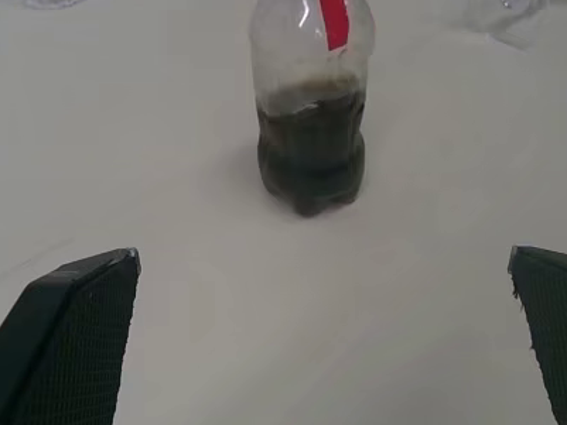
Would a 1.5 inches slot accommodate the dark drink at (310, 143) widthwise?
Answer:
no
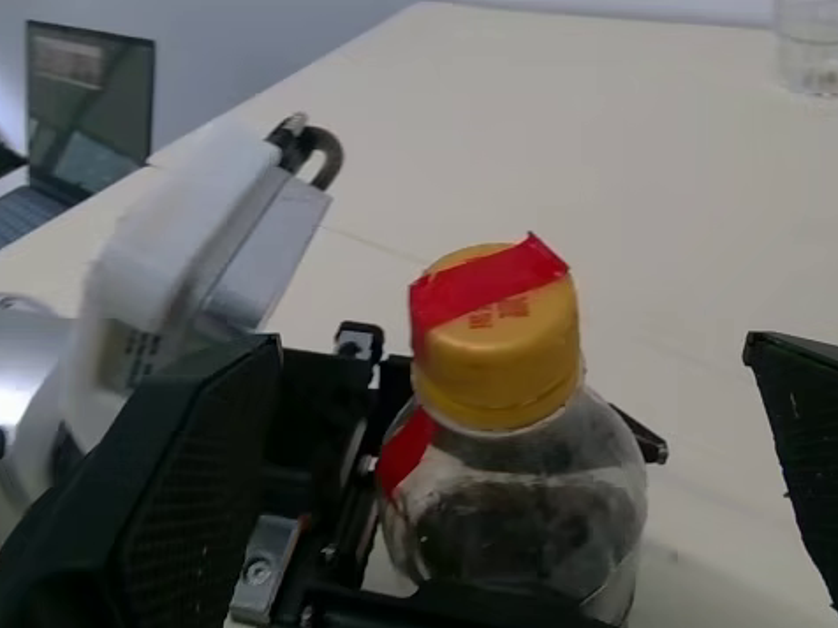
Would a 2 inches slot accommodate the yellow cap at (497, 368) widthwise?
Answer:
yes
